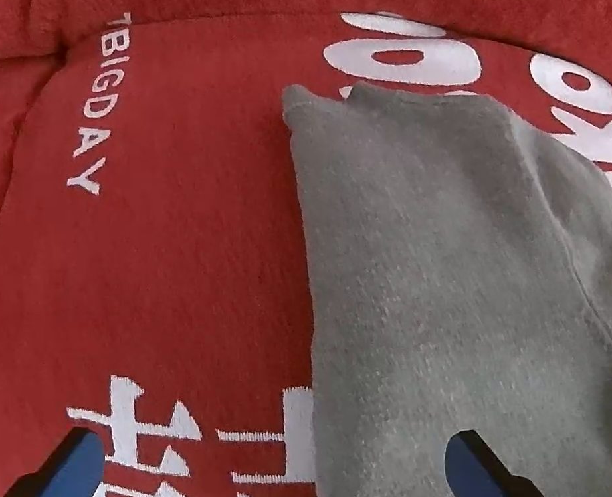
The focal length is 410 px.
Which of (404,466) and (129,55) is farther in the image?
(129,55)

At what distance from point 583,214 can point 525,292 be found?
0.08 m

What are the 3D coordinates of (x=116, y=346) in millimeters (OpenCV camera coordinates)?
(-117, 59, 230)

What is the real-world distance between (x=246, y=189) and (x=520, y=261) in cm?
17.4

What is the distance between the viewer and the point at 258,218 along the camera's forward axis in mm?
259

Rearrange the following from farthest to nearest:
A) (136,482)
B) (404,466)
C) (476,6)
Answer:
(476,6)
(136,482)
(404,466)

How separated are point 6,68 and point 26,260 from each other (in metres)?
0.26

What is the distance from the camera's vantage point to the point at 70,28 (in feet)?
1.05

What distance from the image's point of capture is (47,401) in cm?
22.0

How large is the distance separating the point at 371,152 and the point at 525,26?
0.24 m

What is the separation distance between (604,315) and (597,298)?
1.1cm

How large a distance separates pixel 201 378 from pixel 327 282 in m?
0.10

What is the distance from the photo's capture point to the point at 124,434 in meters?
0.21

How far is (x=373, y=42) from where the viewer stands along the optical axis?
0.33m

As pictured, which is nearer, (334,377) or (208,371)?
(334,377)

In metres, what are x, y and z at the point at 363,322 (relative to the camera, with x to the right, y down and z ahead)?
(0.027, 0.034, 0.186)

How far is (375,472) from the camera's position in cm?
16.7

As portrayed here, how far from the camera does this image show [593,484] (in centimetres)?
17.0

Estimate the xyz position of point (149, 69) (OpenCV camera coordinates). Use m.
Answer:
(-0.131, -0.161, 0.317)

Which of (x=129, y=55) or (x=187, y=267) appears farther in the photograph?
(x=129, y=55)

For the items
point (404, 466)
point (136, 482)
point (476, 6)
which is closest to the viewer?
point (404, 466)

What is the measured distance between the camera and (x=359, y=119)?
24.8 centimetres

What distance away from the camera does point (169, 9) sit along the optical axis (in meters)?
0.31
